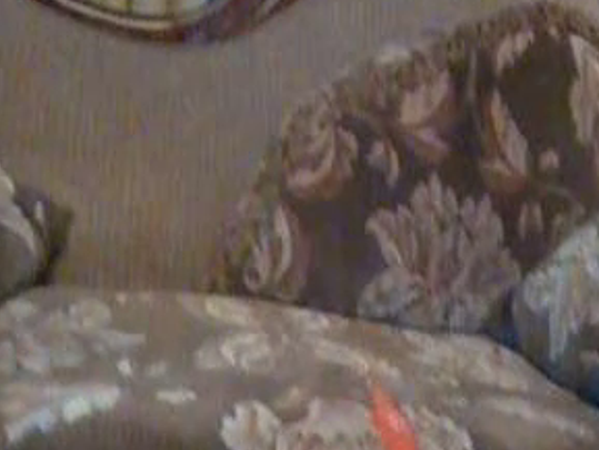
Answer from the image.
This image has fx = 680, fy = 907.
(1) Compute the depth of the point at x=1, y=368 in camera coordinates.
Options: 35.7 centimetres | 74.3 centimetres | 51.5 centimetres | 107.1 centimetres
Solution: 74.3 centimetres
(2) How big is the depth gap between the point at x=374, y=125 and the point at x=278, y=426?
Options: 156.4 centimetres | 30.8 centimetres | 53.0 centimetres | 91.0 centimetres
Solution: 53.0 centimetres
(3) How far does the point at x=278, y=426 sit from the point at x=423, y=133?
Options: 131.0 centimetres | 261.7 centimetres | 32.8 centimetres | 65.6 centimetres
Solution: 65.6 centimetres
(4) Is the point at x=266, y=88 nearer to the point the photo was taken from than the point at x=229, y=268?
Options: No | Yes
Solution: No
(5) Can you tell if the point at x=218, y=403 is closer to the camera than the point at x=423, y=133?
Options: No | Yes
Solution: Yes
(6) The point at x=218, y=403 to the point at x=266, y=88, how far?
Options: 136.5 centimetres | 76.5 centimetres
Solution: 76.5 centimetres
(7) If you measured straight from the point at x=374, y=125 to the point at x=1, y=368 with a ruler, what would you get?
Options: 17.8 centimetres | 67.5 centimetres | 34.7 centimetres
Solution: 67.5 centimetres
